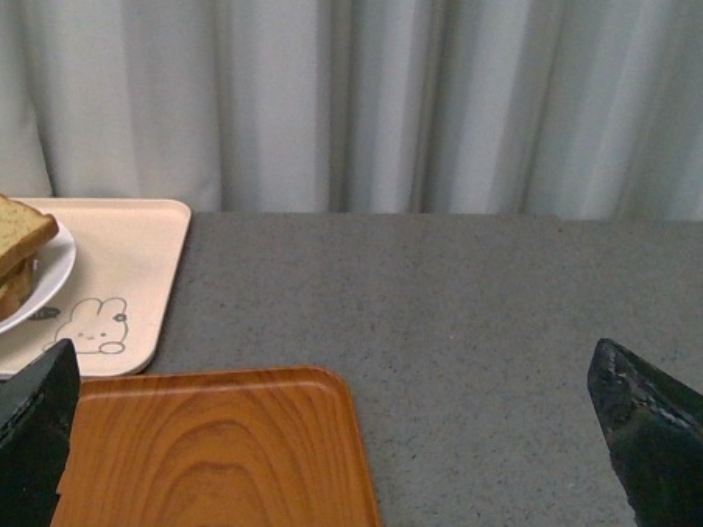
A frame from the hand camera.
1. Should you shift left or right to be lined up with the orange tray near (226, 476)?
left
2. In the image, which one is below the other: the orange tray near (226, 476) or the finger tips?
the orange tray near (226, 476)
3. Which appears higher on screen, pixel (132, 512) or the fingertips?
the fingertips
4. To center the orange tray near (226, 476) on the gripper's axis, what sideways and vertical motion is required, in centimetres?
left: 3.7, down: 28.0
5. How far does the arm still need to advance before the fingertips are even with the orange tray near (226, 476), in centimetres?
18.8
